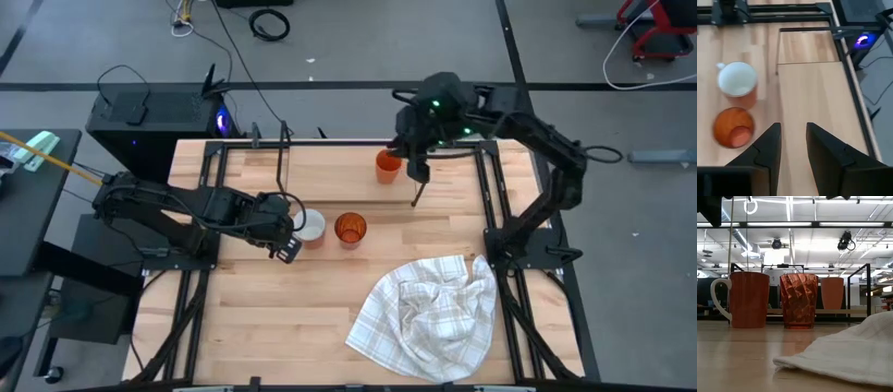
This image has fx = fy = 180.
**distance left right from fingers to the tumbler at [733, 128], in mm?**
left: 126 millimetres

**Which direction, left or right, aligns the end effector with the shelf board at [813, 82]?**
right

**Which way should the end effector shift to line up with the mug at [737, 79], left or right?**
left

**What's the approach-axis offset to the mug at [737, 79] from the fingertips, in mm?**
309 millimetres

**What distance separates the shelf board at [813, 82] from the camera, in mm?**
505 millimetres

